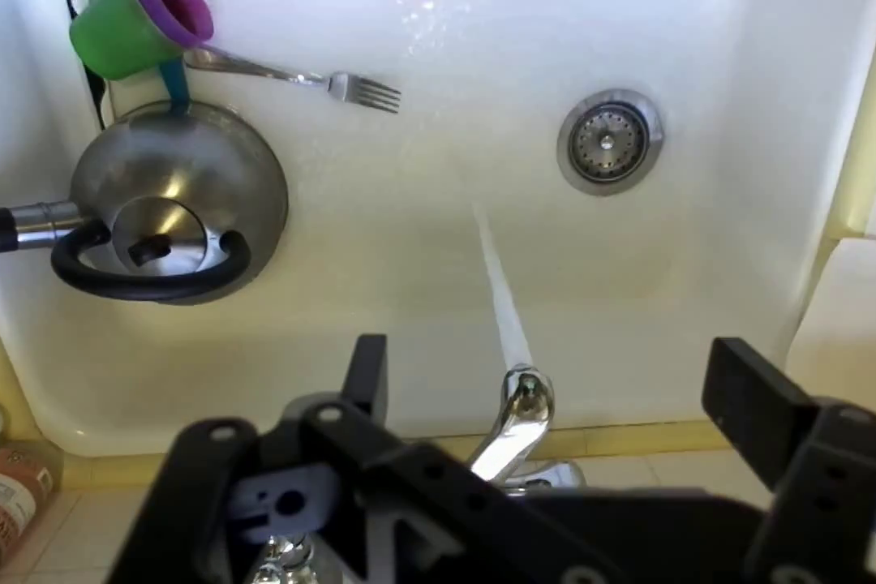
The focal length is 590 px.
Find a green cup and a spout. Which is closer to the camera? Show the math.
Green cup: pixel (130, 33), depth ≈ 50.2 cm
Spout: pixel (526, 406), depth ≈ 32.4 cm
Compare the depths: 32.4 < 50.2
Closer to the camera: spout
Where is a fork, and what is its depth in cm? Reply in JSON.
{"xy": [349, 88], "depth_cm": 58.4}
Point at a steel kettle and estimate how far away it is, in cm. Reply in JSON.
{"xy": [173, 212], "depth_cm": 50.5}
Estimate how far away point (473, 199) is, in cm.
65.0
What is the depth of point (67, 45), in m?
0.55
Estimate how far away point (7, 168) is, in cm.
51.6
